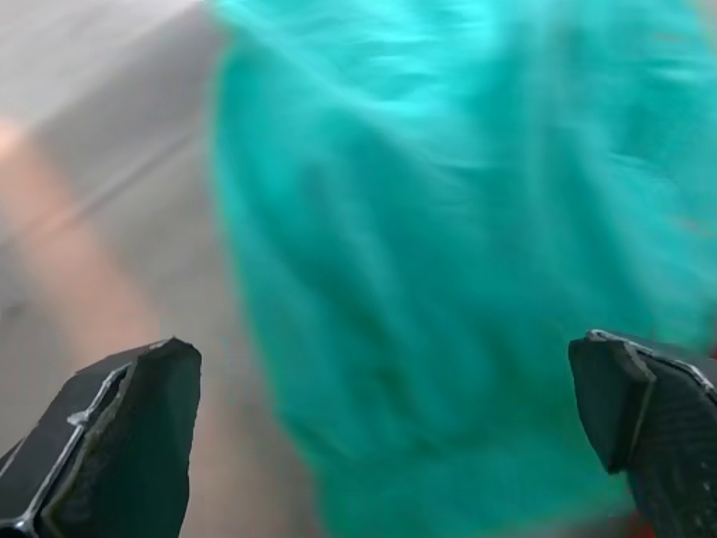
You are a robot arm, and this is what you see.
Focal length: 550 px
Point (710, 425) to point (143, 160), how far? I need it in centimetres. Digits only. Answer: 25.9
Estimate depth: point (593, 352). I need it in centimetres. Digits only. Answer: 9.3
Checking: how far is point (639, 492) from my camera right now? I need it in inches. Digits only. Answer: 3.3
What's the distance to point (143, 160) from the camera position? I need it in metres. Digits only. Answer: 0.267
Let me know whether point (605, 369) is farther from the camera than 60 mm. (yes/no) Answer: yes
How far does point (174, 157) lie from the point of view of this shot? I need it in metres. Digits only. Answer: 0.265
